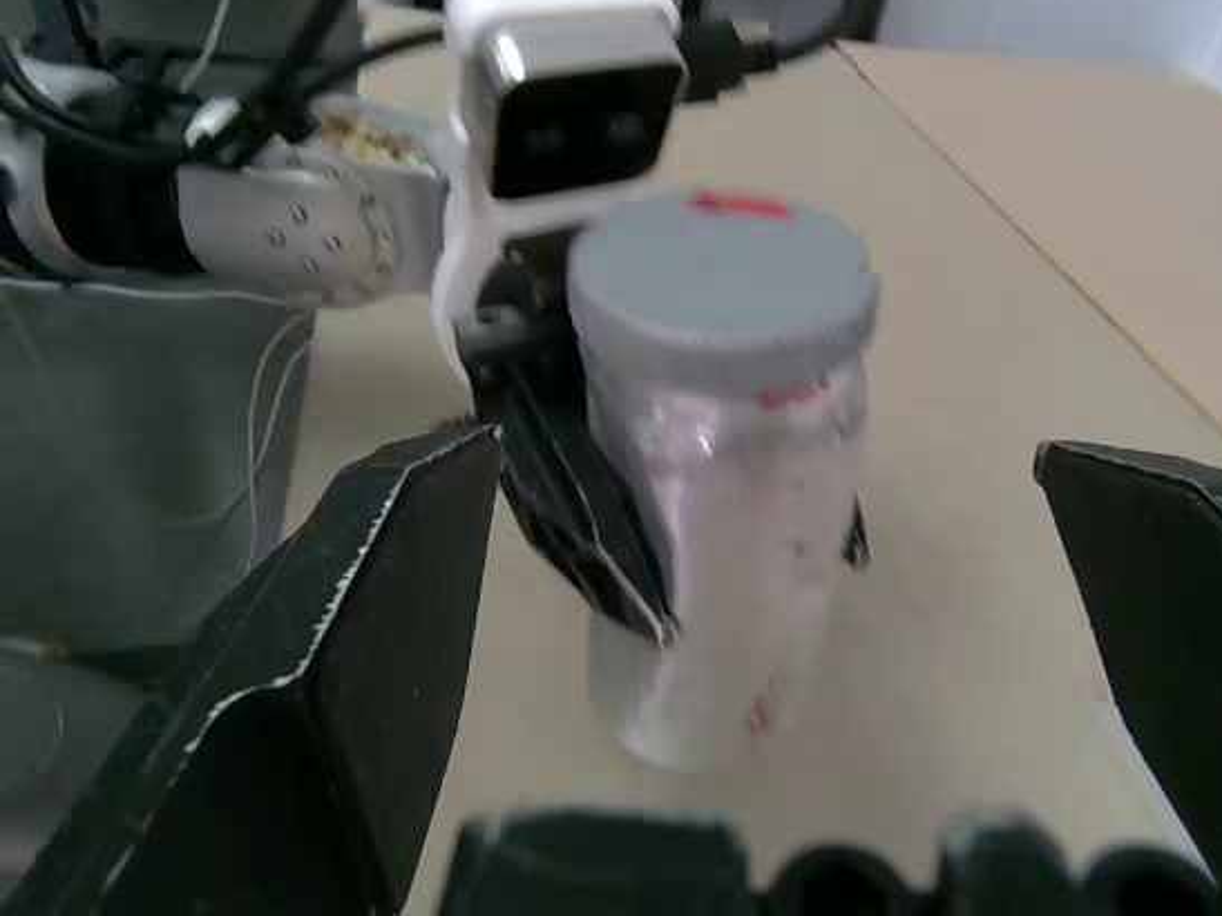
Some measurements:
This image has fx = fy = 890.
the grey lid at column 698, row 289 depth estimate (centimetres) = 14.2
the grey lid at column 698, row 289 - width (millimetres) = 50
